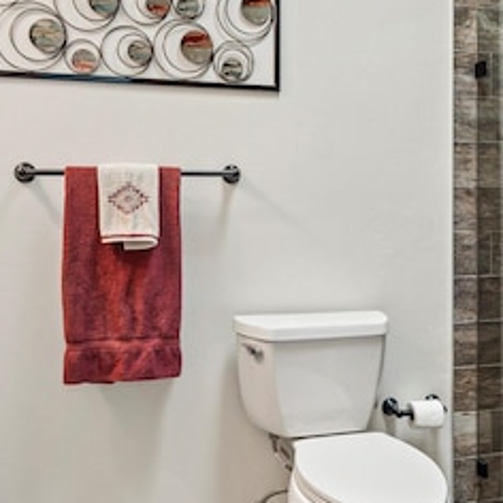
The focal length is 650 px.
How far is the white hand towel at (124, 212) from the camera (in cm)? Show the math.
Endpoints: (128, 163), (128, 250)
Physical size ≈ 24.6 cm
Size in pixels = 250 − 163 = 87 px
Depth = focal length × physical size ÷ size in pixels = 650 × 24.6 ÷ 87 = 183.8 cm
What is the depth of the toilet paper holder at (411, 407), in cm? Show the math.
Endpoints: (381, 410), (446, 406)
Physical size ≈ 21.0 cm
Size in pixels = √((446 − 381)² + (410 − 406)²) = 65 px
Depth = focal length × physical size ÷ size in pixels = 650 × 21.0 ÷ 65 = 210.0 cm
